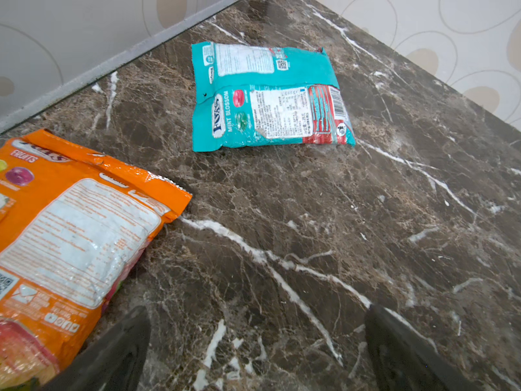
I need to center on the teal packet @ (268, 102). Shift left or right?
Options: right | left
right
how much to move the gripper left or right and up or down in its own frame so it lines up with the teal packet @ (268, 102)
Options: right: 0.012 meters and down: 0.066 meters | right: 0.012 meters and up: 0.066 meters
right: 0.012 meters and up: 0.066 meters
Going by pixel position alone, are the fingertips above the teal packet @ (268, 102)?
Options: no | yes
no
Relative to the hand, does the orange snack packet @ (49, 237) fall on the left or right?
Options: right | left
left
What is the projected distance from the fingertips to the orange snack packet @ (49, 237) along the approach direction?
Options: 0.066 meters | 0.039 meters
0.039 meters
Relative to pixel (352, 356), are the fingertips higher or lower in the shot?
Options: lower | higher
higher
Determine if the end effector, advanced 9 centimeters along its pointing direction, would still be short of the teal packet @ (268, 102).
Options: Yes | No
Yes
